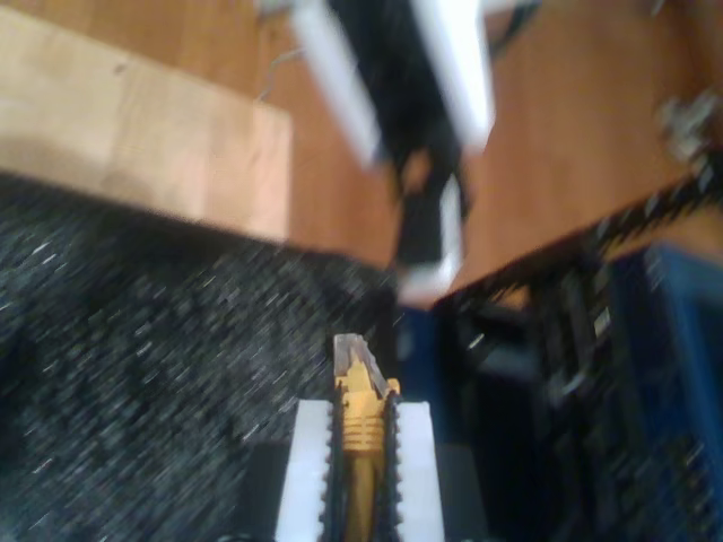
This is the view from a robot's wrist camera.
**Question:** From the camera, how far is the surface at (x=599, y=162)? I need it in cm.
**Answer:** Maybe 244.2 centimetres.

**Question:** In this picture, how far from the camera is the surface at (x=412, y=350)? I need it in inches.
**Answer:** Close to 26.5 inches.

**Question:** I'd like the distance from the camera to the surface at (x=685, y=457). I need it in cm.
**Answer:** Estimated at 45.6 centimetres.

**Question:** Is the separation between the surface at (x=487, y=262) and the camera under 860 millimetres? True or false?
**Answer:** false

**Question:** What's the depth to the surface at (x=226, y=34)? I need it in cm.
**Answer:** About 170.1 centimetres from the camera.

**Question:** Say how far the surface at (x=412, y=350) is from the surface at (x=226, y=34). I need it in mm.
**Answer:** That's roughly 1282 millimetres.

